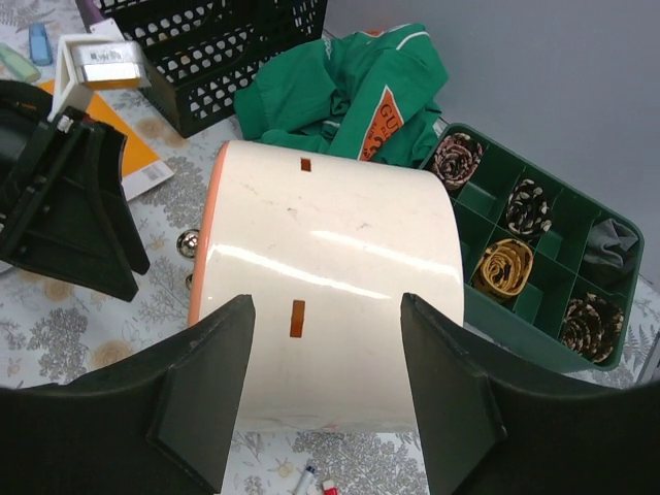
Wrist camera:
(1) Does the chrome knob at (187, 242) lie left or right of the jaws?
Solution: Left.
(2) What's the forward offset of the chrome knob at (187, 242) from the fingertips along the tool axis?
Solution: 0.100 meters.
